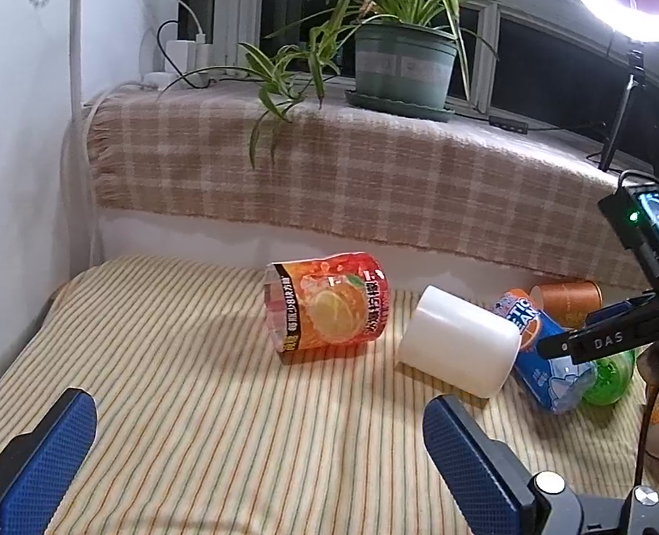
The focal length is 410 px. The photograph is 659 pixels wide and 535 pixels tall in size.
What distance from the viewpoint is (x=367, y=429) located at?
295mm

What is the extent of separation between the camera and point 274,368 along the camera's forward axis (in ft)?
1.117

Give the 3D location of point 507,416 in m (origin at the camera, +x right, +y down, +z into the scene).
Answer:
(0.165, 0.129, 0.323)

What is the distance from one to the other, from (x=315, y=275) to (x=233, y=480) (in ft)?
0.574

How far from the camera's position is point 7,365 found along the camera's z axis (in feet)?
1.056

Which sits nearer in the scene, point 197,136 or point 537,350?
point 537,350

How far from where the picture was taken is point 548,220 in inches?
16.84

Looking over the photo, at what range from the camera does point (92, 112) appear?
387 millimetres

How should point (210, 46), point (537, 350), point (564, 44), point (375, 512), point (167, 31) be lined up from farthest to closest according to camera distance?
point (564, 44), point (210, 46), point (167, 31), point (537, 350), point (375, 512)

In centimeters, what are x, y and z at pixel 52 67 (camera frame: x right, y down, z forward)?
(-29.2, -23.0, 32.9)

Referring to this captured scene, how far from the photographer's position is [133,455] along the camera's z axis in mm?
232

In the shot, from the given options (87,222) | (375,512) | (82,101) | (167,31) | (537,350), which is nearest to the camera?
(375,512)

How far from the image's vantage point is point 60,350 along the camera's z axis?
30.4 centimetres

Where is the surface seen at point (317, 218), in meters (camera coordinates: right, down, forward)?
(-0.013, -0.054, 0.442)

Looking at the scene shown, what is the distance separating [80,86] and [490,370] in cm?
52.3

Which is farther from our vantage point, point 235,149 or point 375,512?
point 235,149

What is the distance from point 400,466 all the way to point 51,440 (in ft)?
0.827

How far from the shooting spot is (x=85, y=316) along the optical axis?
1.155 feet

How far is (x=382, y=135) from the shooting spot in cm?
40.0

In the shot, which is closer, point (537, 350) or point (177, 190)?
point (537, 350)

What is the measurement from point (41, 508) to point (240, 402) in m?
0.247

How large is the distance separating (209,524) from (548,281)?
0.454 metres

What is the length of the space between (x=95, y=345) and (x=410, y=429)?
28.5cm
